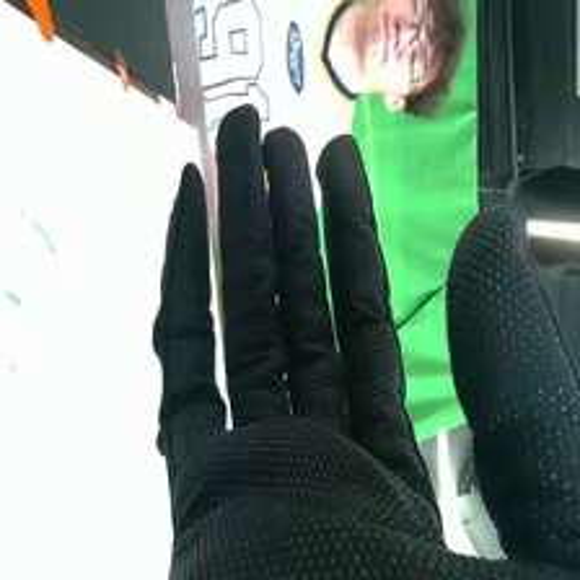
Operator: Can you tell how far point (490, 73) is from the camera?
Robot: Around 2553 mm.
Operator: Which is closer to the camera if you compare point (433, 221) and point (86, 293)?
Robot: Point (86, 293), I think.
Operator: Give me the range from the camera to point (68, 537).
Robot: Maybe 162 mm.
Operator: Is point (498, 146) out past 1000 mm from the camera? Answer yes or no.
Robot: yes
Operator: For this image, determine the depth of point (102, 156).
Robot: 217 mm.
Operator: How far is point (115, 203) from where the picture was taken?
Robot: I'd say 229 mm.
